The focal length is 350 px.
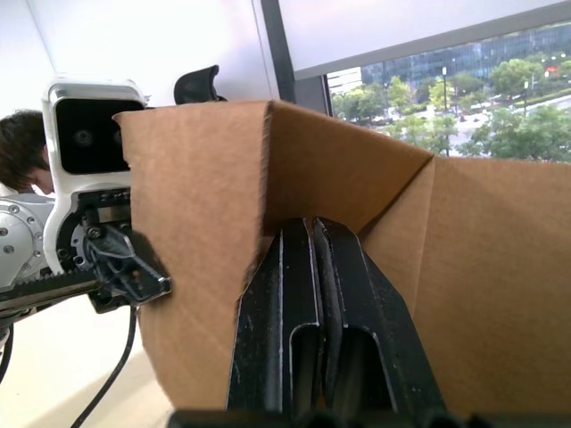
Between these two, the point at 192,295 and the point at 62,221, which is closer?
the point at 192,295

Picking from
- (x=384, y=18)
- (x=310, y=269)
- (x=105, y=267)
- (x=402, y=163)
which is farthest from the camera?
(x=384, y=18)

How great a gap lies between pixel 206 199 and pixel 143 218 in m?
0.057

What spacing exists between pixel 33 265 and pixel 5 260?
1.5cm

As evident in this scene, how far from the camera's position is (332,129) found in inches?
3.31

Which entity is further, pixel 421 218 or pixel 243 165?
pixel 421 218

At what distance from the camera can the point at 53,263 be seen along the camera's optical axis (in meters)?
0.178

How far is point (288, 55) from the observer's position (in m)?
0.989

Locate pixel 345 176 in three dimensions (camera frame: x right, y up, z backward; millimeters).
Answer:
(17, 10, -97)

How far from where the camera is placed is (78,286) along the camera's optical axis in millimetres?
157

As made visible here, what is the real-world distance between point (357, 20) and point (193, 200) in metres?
0.920

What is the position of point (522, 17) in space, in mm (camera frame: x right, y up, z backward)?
(487, 402, -701)

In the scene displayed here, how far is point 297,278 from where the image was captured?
68mm

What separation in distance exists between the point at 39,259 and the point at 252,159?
0.715 ft

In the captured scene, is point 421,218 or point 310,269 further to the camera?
point 421,218

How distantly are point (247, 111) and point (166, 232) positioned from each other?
6.1 centimetres

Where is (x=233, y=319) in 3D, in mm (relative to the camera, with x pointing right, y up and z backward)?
(-13, -26, -85)

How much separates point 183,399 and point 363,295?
0.276ft

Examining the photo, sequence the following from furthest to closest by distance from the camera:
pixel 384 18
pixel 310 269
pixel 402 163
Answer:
1. pixel 384 18
2. pixel 402 163
3. pixel 310 269

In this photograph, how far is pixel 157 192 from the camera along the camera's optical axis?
11.8 cm

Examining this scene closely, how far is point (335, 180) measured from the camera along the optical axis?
96mm

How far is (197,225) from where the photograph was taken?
9.6 cm

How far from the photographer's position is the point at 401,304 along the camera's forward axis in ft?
0.214
